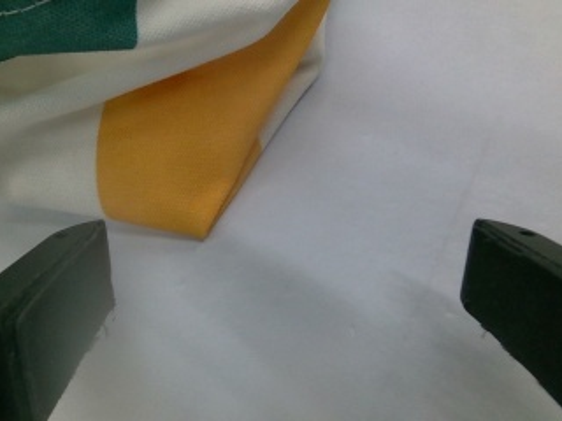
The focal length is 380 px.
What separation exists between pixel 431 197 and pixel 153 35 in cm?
10.3

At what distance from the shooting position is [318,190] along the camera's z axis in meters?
0.141

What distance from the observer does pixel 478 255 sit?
0.088m

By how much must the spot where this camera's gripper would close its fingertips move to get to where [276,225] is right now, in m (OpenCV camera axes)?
(-0.002, -0.001, 0.023)

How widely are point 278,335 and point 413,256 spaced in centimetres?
5.1

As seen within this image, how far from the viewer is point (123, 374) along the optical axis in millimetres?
117

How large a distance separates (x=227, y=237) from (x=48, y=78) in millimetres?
77

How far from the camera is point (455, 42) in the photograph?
6.62 inches

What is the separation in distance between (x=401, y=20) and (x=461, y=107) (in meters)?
0.055

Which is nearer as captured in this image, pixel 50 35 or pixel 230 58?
pixel 50 35

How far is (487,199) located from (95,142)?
134 millimetres

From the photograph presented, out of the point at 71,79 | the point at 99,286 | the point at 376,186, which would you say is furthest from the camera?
the point at 376,186

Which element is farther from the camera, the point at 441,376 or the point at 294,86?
the point at 294,86

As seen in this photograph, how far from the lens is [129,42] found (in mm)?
93

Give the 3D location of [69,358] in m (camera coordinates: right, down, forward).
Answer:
(-0.040, 0.028, 0.070)

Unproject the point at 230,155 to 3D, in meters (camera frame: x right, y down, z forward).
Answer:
(-0.017, -0.019, 0.130)

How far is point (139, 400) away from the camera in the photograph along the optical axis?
4.48 inches

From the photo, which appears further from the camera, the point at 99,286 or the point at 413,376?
the point at 413,376

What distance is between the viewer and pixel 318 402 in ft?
0.364

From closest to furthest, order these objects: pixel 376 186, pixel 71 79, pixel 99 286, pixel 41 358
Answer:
1. pixel 41 358
2. pixel 99 286
3. pixel 71 79
4. pixel 376 186

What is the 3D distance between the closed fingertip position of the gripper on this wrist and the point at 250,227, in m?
0.026

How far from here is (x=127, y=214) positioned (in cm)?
12.8

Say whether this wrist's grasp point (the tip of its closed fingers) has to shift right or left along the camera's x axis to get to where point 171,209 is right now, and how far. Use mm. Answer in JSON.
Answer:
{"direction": "left", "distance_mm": 37}

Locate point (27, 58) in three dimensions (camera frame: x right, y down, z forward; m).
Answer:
(-0.078, -0.046, 0.110)

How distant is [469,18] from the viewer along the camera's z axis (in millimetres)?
174

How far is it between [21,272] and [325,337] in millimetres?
86

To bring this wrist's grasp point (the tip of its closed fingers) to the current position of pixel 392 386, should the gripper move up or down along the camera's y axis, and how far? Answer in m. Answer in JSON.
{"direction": "down", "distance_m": 0.044}
